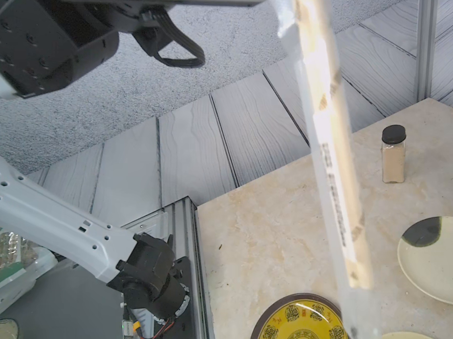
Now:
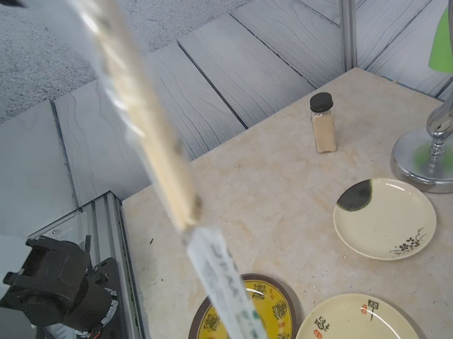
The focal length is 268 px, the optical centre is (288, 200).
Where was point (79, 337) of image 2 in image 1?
[156, 322]
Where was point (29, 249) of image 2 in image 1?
[134, 242]
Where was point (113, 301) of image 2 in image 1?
[186, 296]
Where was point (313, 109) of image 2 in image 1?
[384, 141]
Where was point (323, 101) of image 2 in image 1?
[396, 134]
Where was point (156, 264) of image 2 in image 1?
[223, 269]
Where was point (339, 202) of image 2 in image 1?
[405, 236]
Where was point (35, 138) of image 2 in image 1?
[140, 146]
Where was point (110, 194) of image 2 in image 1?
[187, 199]
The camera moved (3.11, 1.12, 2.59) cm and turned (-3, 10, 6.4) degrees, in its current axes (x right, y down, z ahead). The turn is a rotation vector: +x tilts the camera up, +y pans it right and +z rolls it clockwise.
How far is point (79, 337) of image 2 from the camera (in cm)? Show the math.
Same point in image 1: (156, 322)
Lens distortion: small, but non-square pixels can throw off triangulation
Depth by eye ≈ 40.2 cm
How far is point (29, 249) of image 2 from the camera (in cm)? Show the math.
Same point in image 1: (134, 242)
Lens distortion: small
With the camera's turn undone = (134, 242) rotated by (3, -10, -6.4) degrees = (72, 254)
Parallax in x = 72 - 29 = 43 px
Pixels from centre = 72 - 288 = -216 px
Depth = (focal length × move right - pixels from centre × move ahead) / parallax = (268 × 3.11 - (-216) × 2.59) / 43 = (833.48 - (-559.44)) / 43 = 1392.92 / 43 = 32.4 cm
